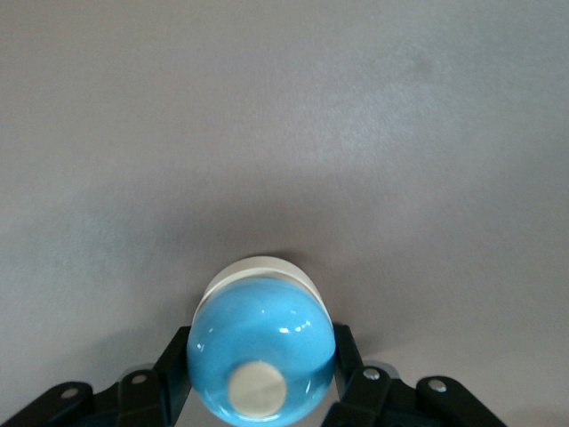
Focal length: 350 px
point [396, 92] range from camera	5.7 inches
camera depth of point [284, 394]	4.5 inches
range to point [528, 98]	5.7 inches
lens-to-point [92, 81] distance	5.8 inches
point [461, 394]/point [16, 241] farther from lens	point [16, 241]
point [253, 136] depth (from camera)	5.8 inches
